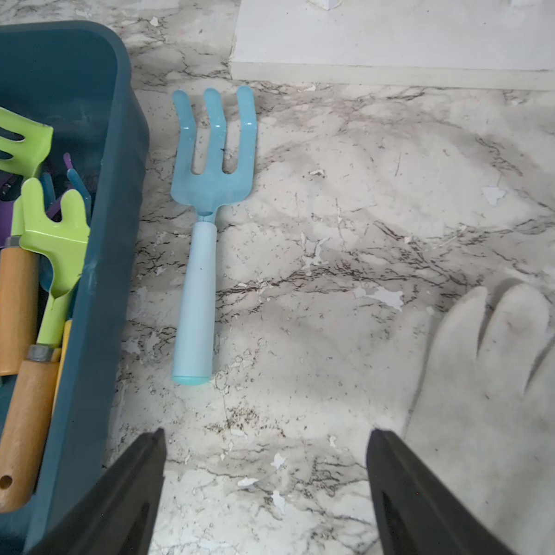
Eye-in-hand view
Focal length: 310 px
[request] After a 5 cm push forward along its pointing axis, is the end effector still shy of the white glove near x=532, y=408? Reply YES or NO.
[reply] YES.
[request] Is the light blue fork near x=205, y=230 within 2 cm of the gripper's line of approach? Reply YES or NO.
[reply] NO.
[request] Suppose you drive the end effector forward by 6.9 cm. Would you still come up short of the light blue fork near x=205, y=230? Reply YES or NO.
[reply] YES.
[request] Is the tool tip left of the white glove near x=532, y=408? Reply YES or NO.
[reply] YES.
